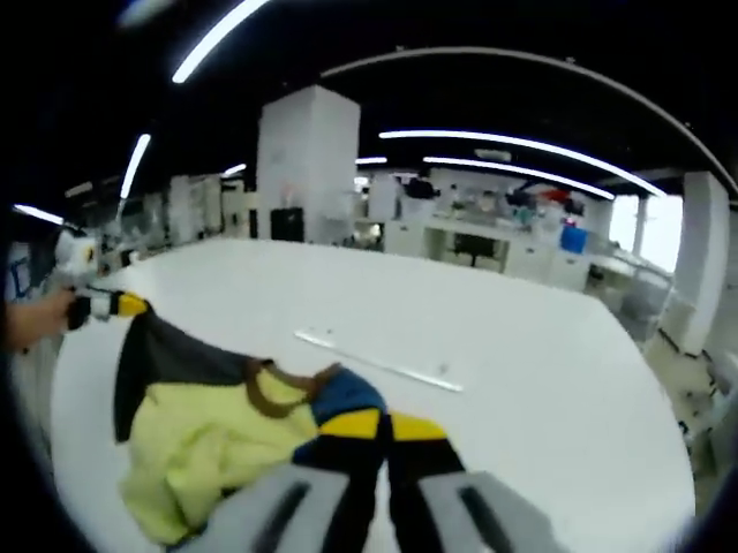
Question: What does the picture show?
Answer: A wide-angle view shows grippers with yellow tips handling a yellow, dark grey and blue garment on a white table in a large room with a dark ceiling.

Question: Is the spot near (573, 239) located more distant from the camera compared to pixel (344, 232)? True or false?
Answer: false

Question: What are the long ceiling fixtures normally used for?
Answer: They are used to light up the room.

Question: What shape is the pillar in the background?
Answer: It is a tall rectangular block.

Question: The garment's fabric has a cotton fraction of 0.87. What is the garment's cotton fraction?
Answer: 0.87

